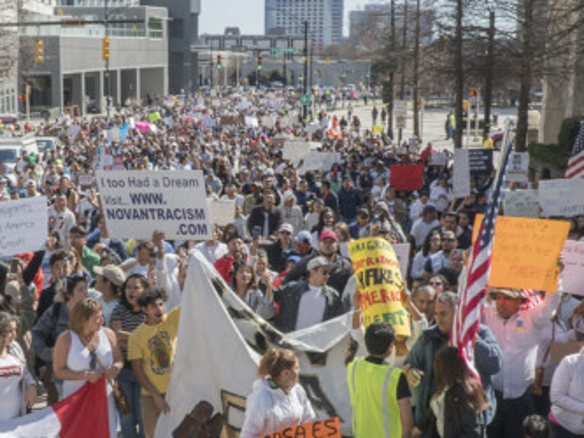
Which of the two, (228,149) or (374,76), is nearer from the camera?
(228,149)

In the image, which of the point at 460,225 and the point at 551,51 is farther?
the point at 551,51

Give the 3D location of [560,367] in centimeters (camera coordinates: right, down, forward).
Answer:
(189, 105, 697)

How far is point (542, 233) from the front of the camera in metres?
8.25

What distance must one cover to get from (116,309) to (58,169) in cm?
1701

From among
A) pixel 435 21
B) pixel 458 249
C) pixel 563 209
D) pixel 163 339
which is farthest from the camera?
pixel 435 21

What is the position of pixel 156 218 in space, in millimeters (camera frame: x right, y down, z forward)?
(-1604, -10, 11036)

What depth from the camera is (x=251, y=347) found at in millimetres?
7211

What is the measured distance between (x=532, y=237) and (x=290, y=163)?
18891 millimetres

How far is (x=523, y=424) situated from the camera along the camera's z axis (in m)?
6.80

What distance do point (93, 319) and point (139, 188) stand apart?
4211 millimetres

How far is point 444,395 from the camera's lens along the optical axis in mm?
6365

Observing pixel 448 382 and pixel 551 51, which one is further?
pixel 551 51

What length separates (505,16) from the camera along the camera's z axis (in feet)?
96.8

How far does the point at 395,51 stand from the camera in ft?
142

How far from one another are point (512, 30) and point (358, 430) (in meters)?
24.7

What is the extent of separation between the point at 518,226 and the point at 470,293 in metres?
1.60

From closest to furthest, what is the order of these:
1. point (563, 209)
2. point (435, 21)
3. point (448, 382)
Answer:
point (448, 382)
point (563, 209)
point (435, 21)

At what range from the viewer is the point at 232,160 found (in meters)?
33.2

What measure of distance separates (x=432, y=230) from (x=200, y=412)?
23.7ft

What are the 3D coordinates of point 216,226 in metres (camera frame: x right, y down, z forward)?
(-1.18, 0.12, 14.53)

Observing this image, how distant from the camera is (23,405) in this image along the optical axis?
681cm

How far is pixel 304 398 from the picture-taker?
6342 millimetres
